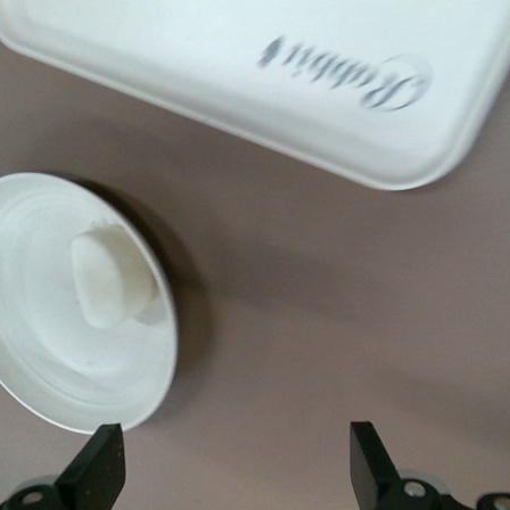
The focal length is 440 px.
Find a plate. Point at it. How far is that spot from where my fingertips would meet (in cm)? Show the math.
Where the fingertips would meet: at (236, 435), depth ~ 16.4 cm
Plate: at (84, 376), depth ~ 35.3 cm
Ahead = object depth - fingertip depth = 35.3 - 16.4 = 18.9 cm
Right of the fingertips ~ -13.5 cm
Down from the fingertips ~ 2.2 cm
Total distance = sqrt(ahead**2 + right**2 + down**2) = sqrt(18.9**2 + (-13.5)**2 + 2.2**2) = 23.3 cm
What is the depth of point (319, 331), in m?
0.276
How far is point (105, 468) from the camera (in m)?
0.134
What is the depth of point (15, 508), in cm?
10.3
